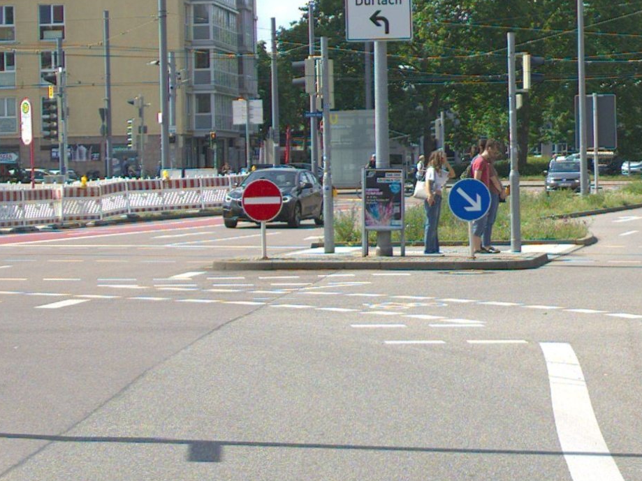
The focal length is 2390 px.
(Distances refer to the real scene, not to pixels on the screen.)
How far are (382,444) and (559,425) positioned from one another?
1.52m

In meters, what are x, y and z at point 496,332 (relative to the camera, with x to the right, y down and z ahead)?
(1.55, 0.81, 21.12)

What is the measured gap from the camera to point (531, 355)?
18.8m

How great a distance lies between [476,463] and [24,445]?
2508 mm

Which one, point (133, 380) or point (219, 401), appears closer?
point (219, 401)

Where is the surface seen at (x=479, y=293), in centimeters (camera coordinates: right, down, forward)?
(179, 60, 2693)

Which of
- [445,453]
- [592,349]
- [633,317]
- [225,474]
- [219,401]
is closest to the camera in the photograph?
[225,474]

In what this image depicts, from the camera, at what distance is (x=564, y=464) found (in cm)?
1233

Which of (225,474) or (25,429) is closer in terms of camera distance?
(225,474)

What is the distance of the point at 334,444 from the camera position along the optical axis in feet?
43.4

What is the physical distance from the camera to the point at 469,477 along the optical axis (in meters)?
11.8

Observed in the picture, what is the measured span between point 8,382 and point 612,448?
5253 millimetres

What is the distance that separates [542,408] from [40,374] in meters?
4.01

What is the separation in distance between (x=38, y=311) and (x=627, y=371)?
807cm

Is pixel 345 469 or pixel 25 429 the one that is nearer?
pixel 345 469

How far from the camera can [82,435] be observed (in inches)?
539

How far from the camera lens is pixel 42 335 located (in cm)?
2095

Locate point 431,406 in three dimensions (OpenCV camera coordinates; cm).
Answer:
(70, 105, 1522)

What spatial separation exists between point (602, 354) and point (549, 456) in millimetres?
6432

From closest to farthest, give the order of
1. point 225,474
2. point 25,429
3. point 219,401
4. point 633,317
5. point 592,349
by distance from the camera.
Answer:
point 225,474 → point 25,429 → point 219,401 → point 592,349 → point 633,317

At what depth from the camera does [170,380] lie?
1681 cm

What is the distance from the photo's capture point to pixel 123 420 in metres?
14.4

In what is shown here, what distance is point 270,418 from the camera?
1442cm
